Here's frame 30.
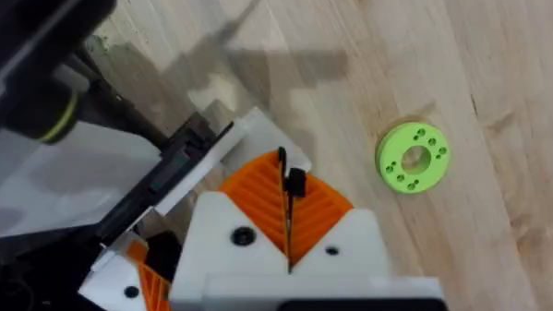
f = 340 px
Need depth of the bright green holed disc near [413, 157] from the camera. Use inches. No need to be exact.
The camera is 17 inches from the bright green holed disc near [413, 157].
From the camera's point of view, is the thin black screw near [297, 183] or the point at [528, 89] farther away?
It's the point at [528, 89].
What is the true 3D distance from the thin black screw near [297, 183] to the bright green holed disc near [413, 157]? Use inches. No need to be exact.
The distance is about 12 inches.
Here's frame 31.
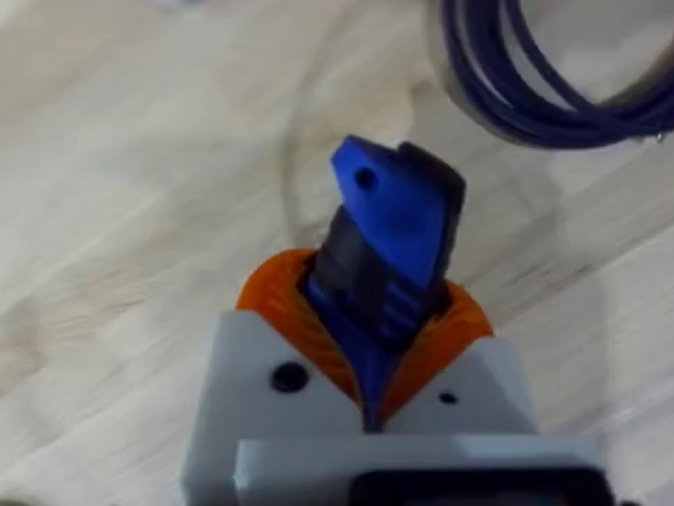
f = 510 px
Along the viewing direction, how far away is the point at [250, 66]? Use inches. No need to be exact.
It's 12 inches away.
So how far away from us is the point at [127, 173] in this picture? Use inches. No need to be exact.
The camera is 13 inches from the point at [127, 173].
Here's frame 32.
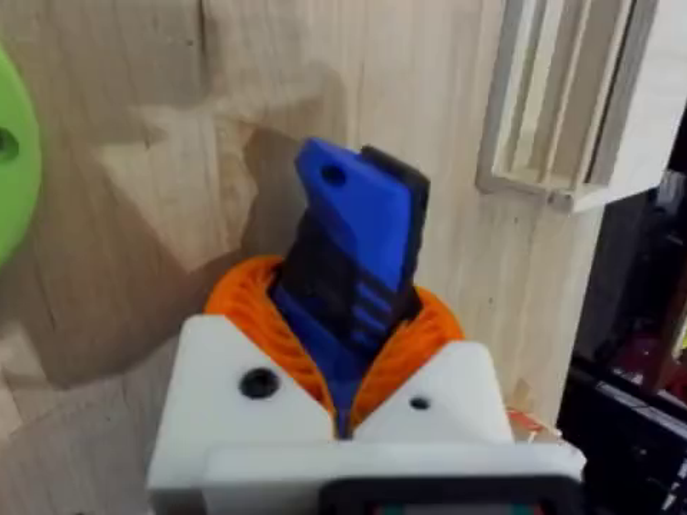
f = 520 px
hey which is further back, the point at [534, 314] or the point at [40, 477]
The point at [534, 314].
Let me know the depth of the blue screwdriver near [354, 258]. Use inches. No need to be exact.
That's 7 inches.
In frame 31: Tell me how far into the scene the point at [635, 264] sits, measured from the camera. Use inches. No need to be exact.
I'd estimate 12 inches.
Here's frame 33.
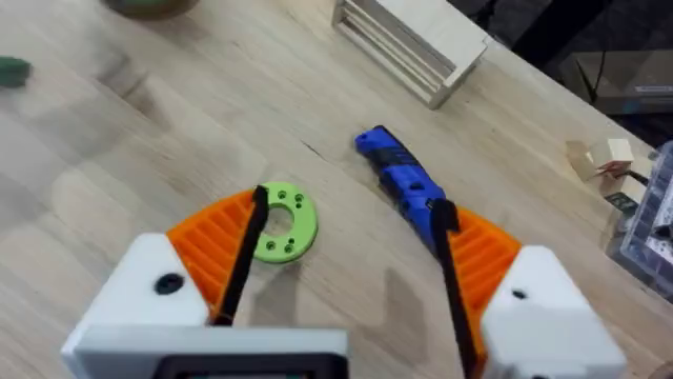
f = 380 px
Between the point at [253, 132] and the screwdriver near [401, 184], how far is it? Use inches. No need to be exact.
Straight line: 7 inches.
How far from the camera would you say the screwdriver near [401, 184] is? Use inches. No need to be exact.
That's 17 inches.
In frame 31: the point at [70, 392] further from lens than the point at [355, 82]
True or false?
True
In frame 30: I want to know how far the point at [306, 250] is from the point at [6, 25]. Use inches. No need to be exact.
That's roughly 5 inches.
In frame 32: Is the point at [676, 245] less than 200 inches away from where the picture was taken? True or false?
True
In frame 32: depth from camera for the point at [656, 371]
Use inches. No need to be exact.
That's 44 inches.
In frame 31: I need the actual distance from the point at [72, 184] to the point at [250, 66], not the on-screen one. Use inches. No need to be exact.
Estimated: 5 inches.
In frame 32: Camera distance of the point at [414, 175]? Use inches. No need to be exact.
Somewhere near 7 inches.
